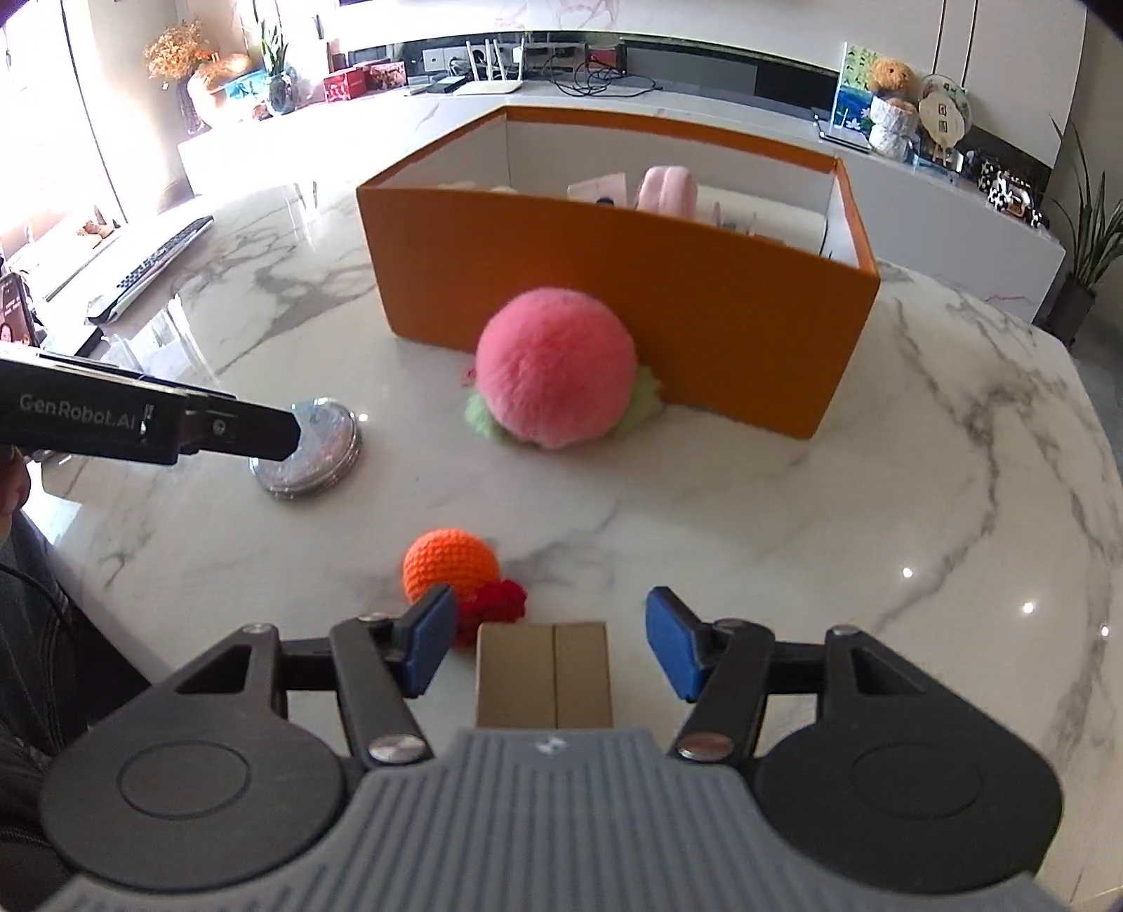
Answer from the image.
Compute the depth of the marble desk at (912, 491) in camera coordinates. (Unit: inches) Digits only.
10.5
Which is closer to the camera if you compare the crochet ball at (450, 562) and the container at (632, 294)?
crochet ball
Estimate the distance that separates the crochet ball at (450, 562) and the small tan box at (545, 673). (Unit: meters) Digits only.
0.069
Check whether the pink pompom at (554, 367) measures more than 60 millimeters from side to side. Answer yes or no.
Yes
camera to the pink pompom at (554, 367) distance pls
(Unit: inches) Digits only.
9.5
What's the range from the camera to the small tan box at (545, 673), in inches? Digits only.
6.3
